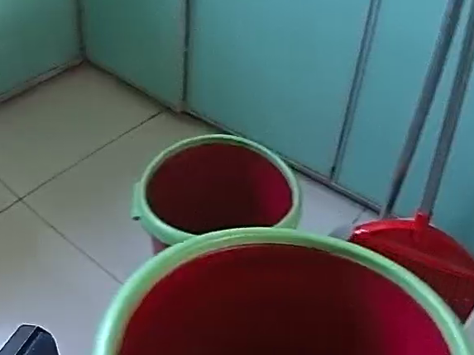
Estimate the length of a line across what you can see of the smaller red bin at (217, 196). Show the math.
True size ~ 25.3 cm
Opposite edges: (132, 197), (295, 176)
Size in pixels = sqrt((295 - 132)**2 + (197 - 176)**2) = 164 px
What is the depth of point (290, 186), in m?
0.779
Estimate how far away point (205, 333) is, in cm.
41.1
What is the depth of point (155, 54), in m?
1.231
